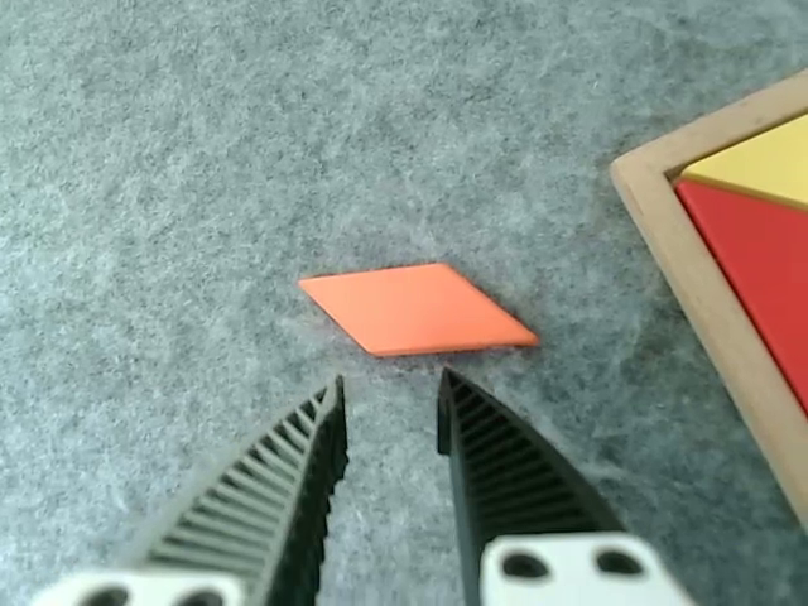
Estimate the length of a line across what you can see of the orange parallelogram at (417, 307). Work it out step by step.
Physical span ≈ 2.5 cm
Edge pixels: (415, 265), (421, 354)
Span in pixels = √((421 − 415)² + (354 − 265)²) = 89 px
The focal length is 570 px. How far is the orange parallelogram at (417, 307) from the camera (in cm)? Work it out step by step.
Depth = focal length × physical span / span in pixels = 570 × 2.5 / 89 = 16.0 cm
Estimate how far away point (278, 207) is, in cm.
18.8
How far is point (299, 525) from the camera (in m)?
0.086
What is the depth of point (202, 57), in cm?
21.7
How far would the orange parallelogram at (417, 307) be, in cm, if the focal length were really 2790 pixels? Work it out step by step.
Depth = focal length × physical span / span in pixels = 2790 × 2.5 / 89 = 78.4 cm
